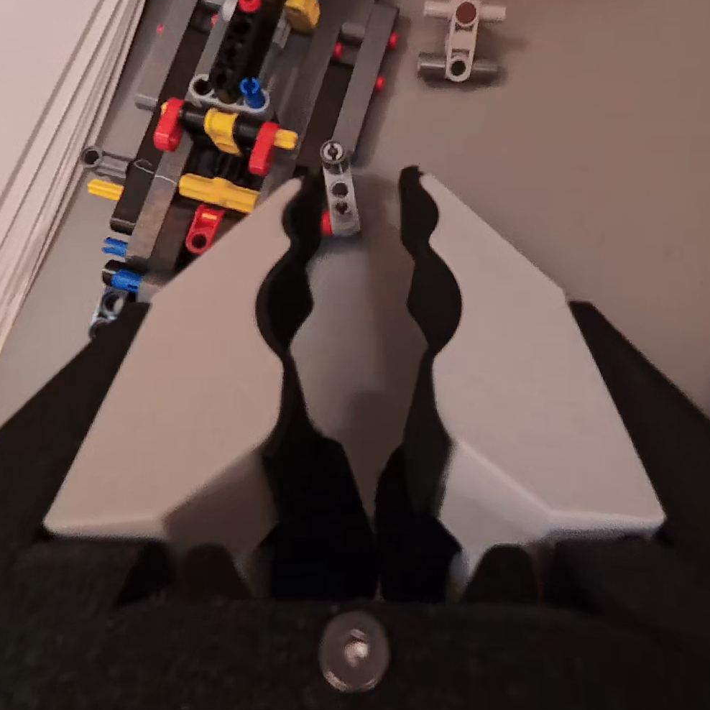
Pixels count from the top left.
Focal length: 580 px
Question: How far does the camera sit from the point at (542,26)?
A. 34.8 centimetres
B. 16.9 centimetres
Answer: B

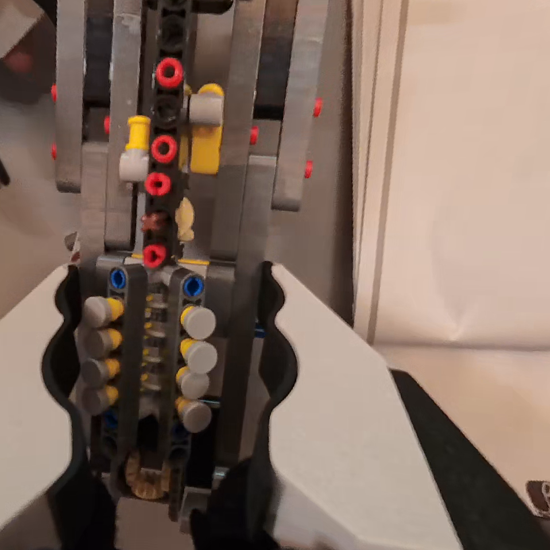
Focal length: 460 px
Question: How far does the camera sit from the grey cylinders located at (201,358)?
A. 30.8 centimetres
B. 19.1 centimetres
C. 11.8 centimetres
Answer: C

